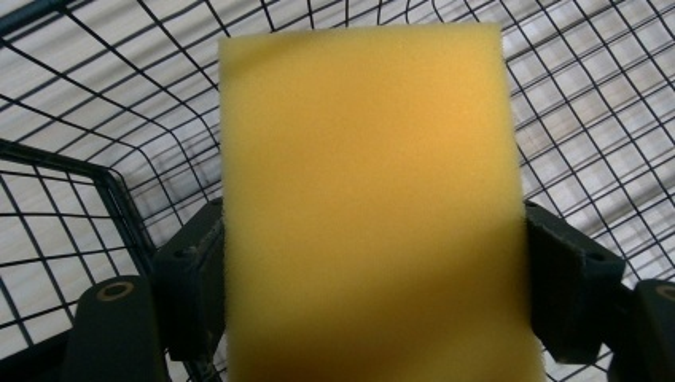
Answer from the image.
what depth is the spot at pixel <623, 210> at
Tell me briefly. Approximately 5.3in.
How far back from the lens is the spot at pixel <632, 180>? Tell me briefly. 5.3in, roughly.
Estimate how far from the lens the spot at pixel <620, 19> is. Tell me briefly. Maybe 5.6in.
